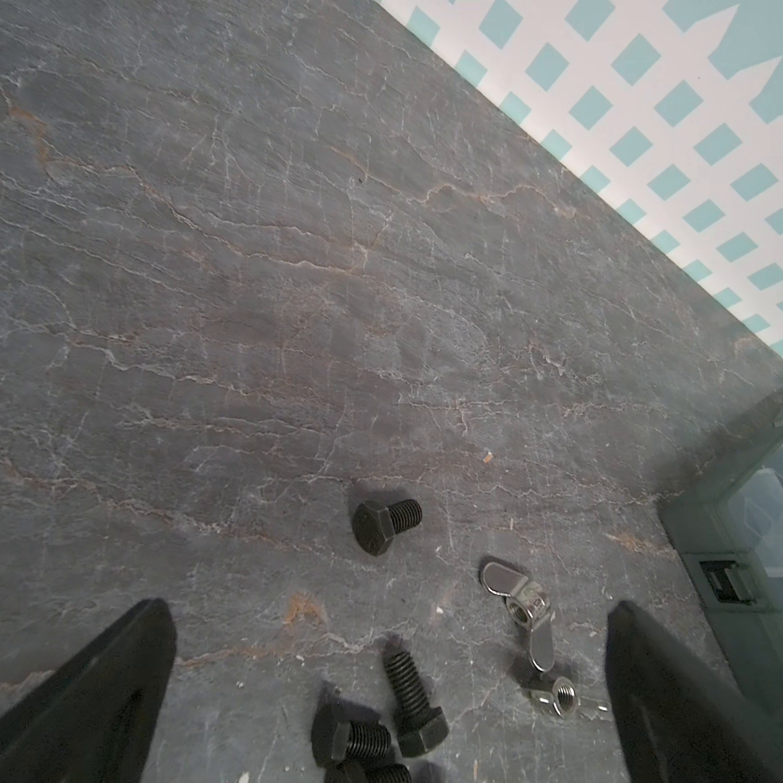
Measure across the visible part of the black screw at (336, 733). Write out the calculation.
Physical size ~ 3.1 cm
Edges: (311, 737), (383, 727)
Apparent size = sqrt((383 - 311)**2 + (737 - 727)**2) = 73 px
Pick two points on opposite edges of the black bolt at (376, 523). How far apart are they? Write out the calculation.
Physical size ~ 3.1 cm
Edges: (357, 540), (407, 499)
Apparent size = sqrt((407 - 357)**2 + (540 - 499)**2) = 65 px
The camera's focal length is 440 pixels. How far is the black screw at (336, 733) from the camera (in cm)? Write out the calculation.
Distance from the camera = focal length * physical size / apparent size = 440 * 3.1 / 73 = 18.7 cm
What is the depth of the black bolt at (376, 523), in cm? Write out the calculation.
Distance from the camera = focal length * physical size / apparent size = 440 * 3.1 / 65 = 21.0 cm
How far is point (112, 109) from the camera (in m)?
0.237
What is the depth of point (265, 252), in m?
0.252
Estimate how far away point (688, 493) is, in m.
0.347
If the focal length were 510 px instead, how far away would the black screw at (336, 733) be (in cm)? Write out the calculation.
Distance from the camera = focal length * physical size / apparent size = 510 * 3.1 / 73 = 21.7 cm
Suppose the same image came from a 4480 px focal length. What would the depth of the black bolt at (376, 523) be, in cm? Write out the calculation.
Distance from the camera = focal length * physical size / apparent size = 4480 * 3.1 / 65 = 213.7 cm
